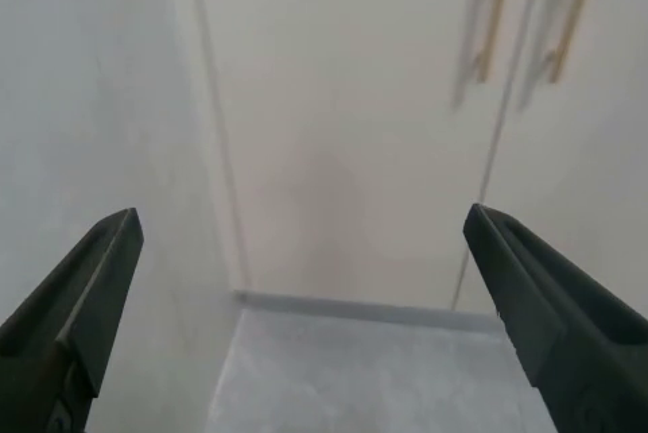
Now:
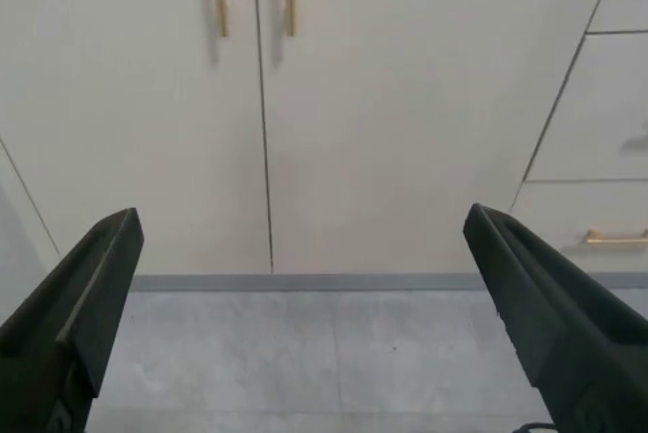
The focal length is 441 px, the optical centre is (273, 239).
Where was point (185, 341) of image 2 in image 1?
[354, 369]
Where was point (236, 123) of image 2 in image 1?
[461, 163]
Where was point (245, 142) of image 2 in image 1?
[465, 181]
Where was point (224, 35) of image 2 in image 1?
[481, 82]
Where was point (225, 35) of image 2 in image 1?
[482, 82]
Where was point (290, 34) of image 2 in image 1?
[550, 81]
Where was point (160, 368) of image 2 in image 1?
[333, 393]
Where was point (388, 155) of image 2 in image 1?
[615, 203]
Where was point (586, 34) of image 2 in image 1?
out of view
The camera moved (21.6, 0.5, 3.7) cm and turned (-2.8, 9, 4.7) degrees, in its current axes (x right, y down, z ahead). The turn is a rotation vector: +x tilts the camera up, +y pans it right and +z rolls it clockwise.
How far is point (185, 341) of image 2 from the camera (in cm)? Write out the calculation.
In image 1: (354, 369)
Lens distortion: small
With the camera's turn undone = (354, 369) rotated by (2.8, -9, -4.7) degrees = (292, 340)
Shift in x = 292 - 185 = 107 px
Pixels from centre = 292 - 273 = 19 px
Depth = (focal length * move right - pixels from centre * move ahead) / shift = (441 * 21.6 - 19 * 3.7) / 107 = (9525.6 - 70.3) / 107 = 9455.3 / 107 = 88.4 cm
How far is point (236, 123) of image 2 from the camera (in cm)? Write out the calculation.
In image 1: (461, 163)
Lens distortion: small
With the camera's turn undone = (461, 163) rotated by (2.8, -9, -4.7) degrees = (378, 133)
Shift in x = 378 - 236 = 142 px
Pixels from centre = 378 - 273 = 105 px
Depth = (focal length * move right - pixels from centre * move ahead) / shift = (441 * 21.6 - 105 * 3.7) / 142 = (9525.6 - 388.5) / 142 = 9137.1 / 142 = 64.3 cm
